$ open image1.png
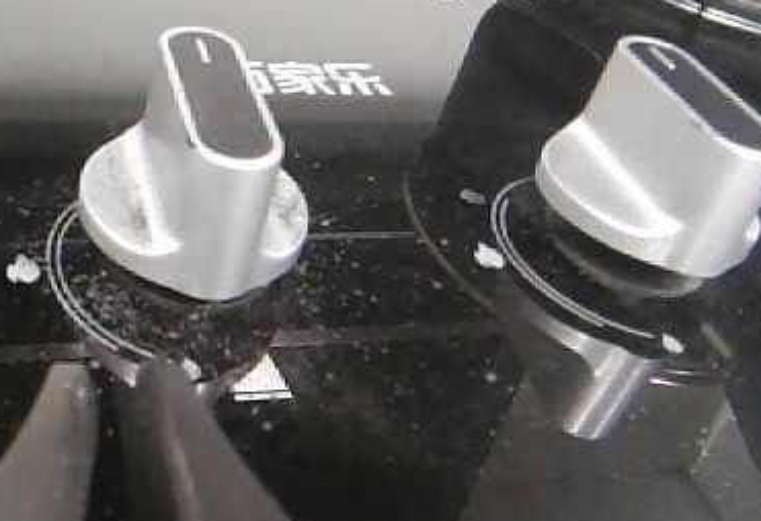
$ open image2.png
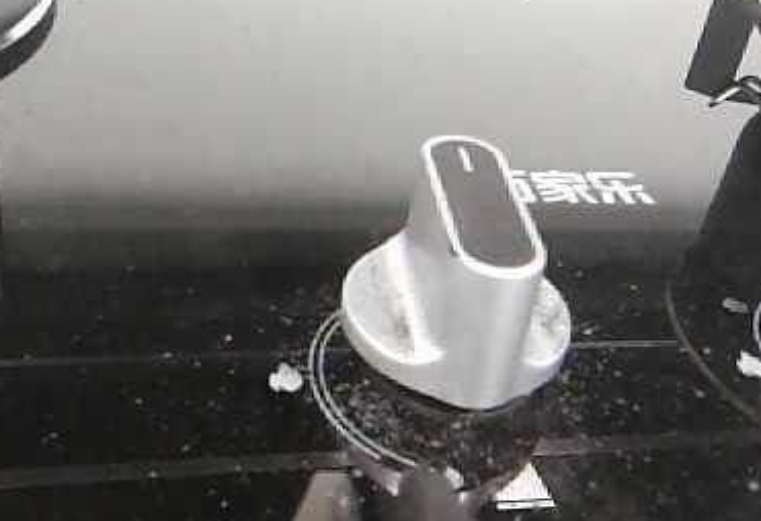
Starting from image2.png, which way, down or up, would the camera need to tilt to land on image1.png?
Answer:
down
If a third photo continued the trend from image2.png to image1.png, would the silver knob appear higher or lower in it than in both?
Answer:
higher
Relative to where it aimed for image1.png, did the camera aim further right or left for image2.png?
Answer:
left
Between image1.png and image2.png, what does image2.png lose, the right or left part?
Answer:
right
